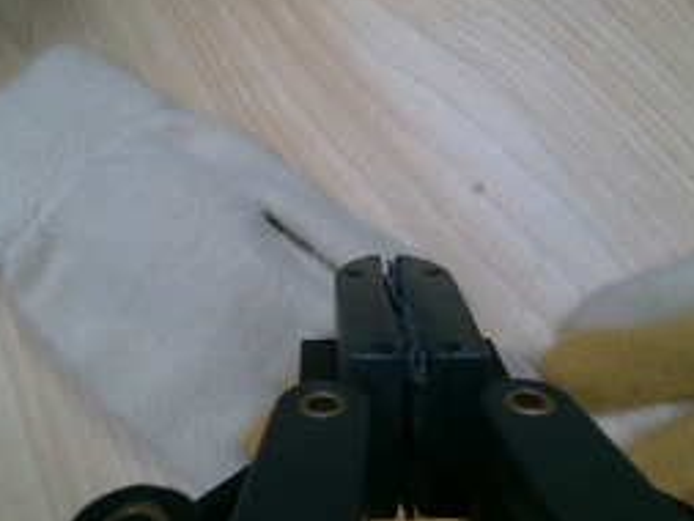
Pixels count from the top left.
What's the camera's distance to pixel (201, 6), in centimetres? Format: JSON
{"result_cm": 21.9}
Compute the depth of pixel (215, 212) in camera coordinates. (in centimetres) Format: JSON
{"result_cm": 16.1}
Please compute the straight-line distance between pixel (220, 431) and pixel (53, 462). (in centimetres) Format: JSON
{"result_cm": 5.2}
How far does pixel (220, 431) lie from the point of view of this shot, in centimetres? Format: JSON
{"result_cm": 15.4}
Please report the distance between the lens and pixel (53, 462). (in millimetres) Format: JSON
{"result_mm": 165}
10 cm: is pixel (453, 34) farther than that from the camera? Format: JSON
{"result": true}
